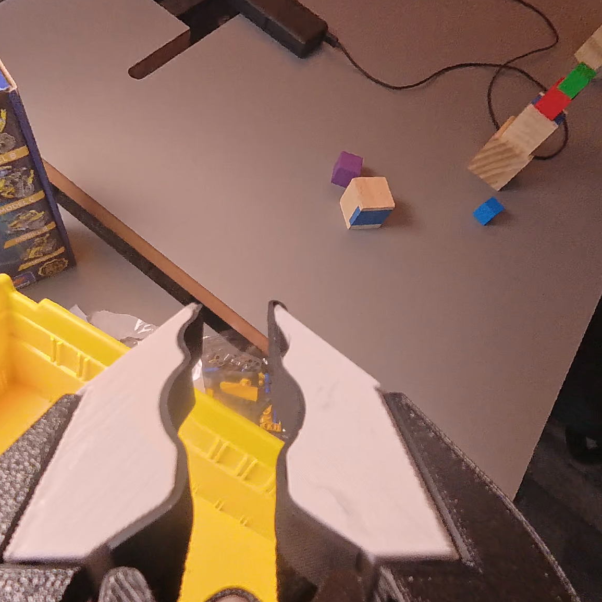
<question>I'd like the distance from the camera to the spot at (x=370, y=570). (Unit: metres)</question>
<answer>Along the camera's viewing axis, the spot at (x=370, y=570) is 0.060 metres out.</answer>
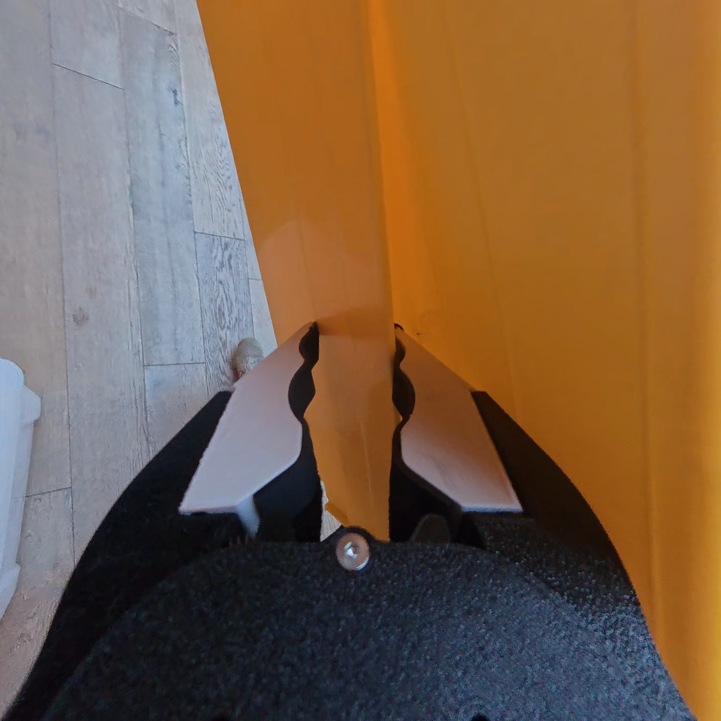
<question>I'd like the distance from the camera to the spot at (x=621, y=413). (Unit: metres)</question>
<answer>Along the camera's viewing axis, the spot at (x=621, y=413) is 0.083 metres out.</answer>
